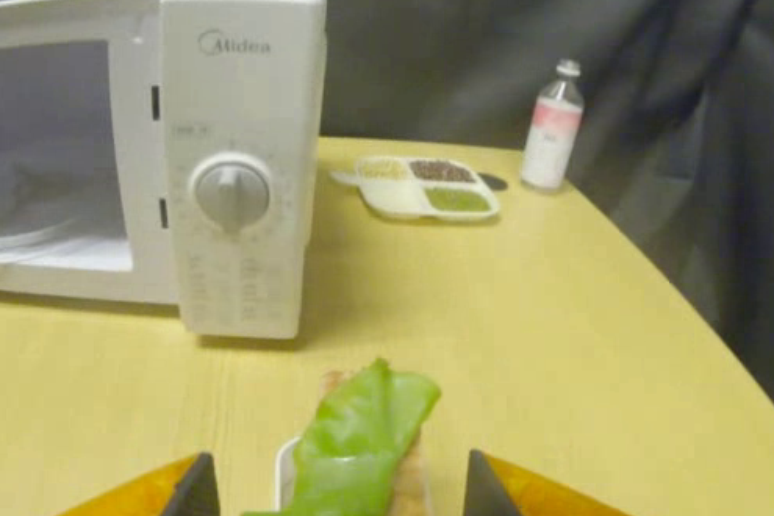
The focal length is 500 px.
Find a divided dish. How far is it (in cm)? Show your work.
Pixel: (426, 186)
Edges: (357, 184), (493, 192)
Size in pixels = √((493 − 357)² + (192 − 184)²) = 136 px
True size ≈ 16.2 cm
Distance from the camera = focal length × true size ÷ size in pixels = 500 × 16.2 ÷ 136 = 59.6 cm
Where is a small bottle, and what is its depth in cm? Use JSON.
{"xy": [552, 129], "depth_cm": 55.8}
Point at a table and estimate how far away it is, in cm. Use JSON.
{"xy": [594, 340], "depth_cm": 37.8}
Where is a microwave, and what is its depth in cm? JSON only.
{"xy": [78, 152], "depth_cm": 32.0}
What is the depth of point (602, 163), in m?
0.767
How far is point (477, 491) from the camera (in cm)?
13.0
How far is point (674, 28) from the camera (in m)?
0.605
